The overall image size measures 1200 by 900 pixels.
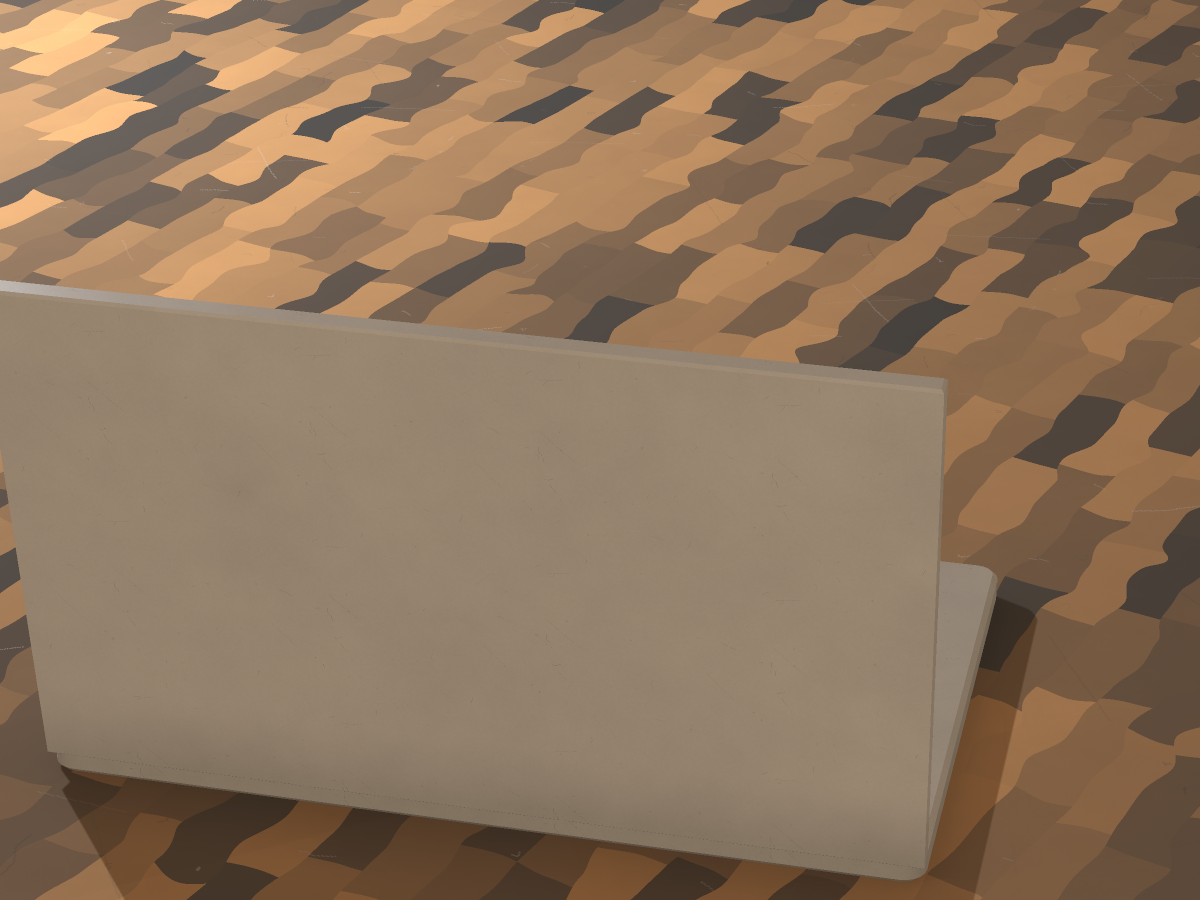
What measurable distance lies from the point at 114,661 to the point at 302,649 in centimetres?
7.0

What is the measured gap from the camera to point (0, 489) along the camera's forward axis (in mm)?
1348

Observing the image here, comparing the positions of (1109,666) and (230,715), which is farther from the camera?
(1109,666)

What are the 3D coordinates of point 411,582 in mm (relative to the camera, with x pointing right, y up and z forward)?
(-61, -43, 1069)

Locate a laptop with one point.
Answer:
(490, 576)

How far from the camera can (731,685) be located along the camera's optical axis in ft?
3.49

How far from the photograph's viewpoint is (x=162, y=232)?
62.79 inches

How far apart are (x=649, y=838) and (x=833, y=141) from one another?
679mm

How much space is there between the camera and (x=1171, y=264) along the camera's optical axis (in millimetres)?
1571

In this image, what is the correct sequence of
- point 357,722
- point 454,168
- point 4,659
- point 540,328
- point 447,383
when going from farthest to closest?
1. point 454,168
2. point 540,328
3. point 4,659
4. point 357,722
5. point 447,383

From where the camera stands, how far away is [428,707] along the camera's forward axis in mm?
1098

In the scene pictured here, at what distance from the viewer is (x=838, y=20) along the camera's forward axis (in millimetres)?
1887

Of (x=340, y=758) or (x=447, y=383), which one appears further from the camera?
(x=340, y=758)

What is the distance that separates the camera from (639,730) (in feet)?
3.55

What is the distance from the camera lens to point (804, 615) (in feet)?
3.41

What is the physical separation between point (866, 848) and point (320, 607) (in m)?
0.20

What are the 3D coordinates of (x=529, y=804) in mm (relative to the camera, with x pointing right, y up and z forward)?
(-24, -120, 1113)

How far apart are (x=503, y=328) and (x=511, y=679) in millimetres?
435
